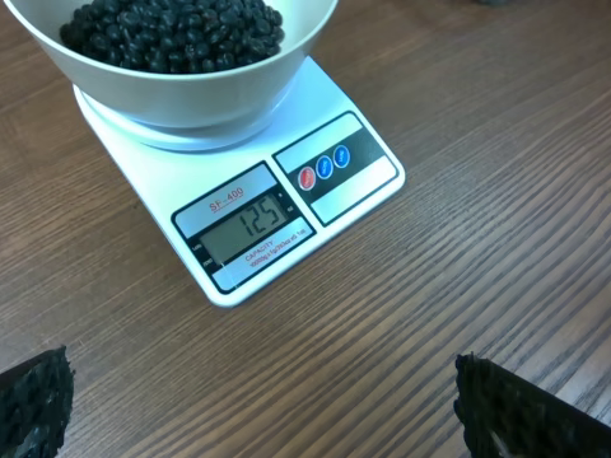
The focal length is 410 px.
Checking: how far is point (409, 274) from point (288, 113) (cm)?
Point (409, 274) and point (288, 113) are 12.9 centimetres apart.

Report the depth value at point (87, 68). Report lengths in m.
The distance between the lens and point (87, 68) is 0.164 metres.

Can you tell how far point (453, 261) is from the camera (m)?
Point (453, 261) sits 0.280 metres from the camera.

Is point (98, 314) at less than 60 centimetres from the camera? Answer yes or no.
Yes

